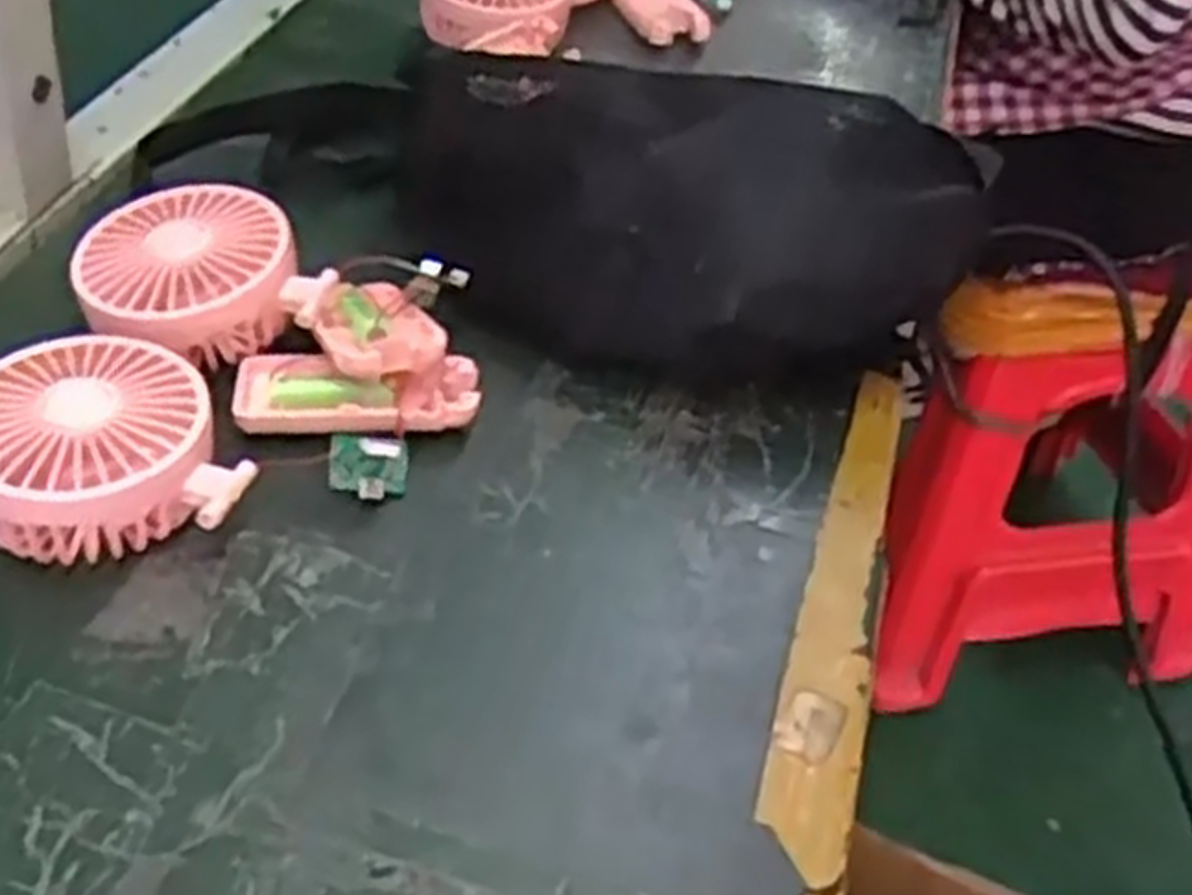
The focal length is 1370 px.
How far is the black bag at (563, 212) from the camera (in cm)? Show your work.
Endpoints: (138, 163), (977, 250)
Physical size ≈ 37.9 cm
Size in the image = √((977 - 138)² + (250 - 163)²) = 843 px
Depth = focal length × physical size / size in the image = 1370 × 37.9 / 843 = 61.6 cm
